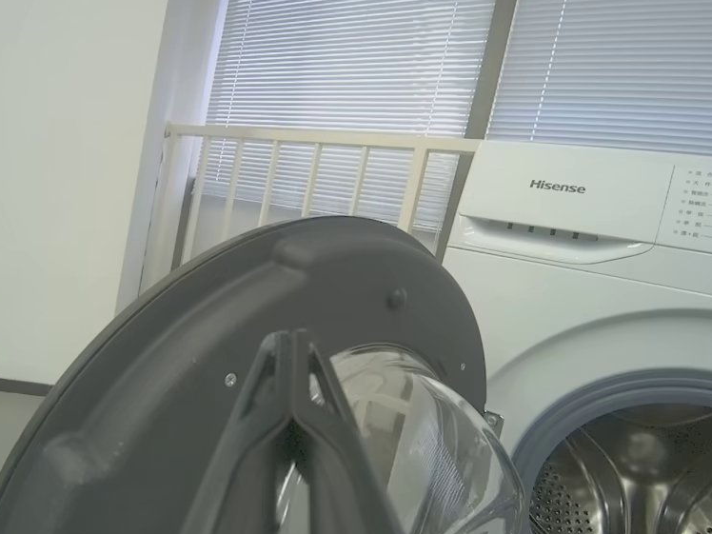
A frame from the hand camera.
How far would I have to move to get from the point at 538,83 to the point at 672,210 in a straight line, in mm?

It's about 852 mm.

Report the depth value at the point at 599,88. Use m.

1.188 m, roughly.

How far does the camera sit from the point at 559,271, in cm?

Looks like 53.4 cm.

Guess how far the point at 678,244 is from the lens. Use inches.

Close to 19.4 in.

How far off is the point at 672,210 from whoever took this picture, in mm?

The depth is 500 mm.

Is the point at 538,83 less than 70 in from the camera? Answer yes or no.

Yes.

